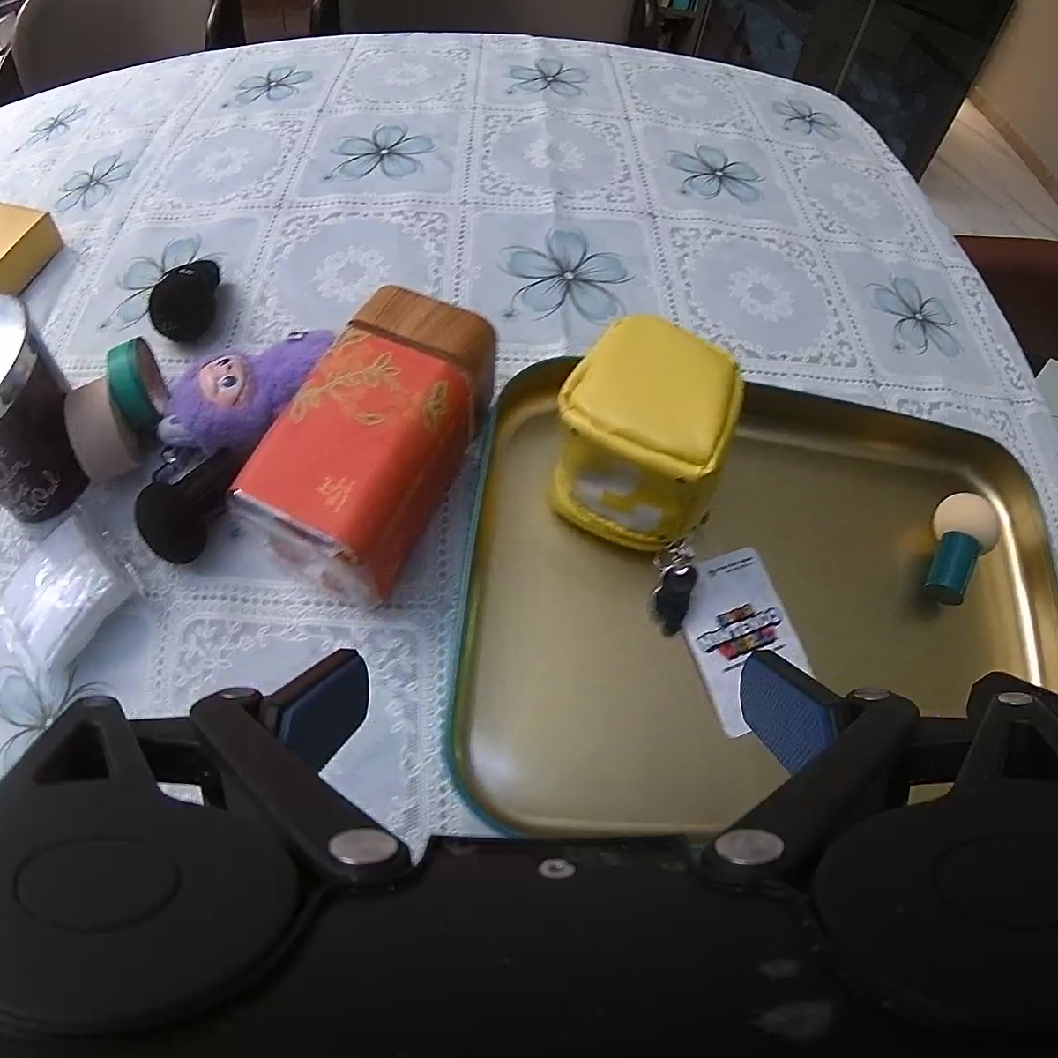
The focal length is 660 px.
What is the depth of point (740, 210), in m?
0.429
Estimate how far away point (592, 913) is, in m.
0.052
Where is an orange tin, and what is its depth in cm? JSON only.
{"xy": [361, 465], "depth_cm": 23.0}
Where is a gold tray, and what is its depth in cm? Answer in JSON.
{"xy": [588, 763], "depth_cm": 24.8}
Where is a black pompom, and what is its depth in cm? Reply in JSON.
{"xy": [185, 300], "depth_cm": 29.9}
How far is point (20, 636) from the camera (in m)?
0.218
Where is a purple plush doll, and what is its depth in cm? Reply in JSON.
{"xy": [237, 390], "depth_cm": 27.2}
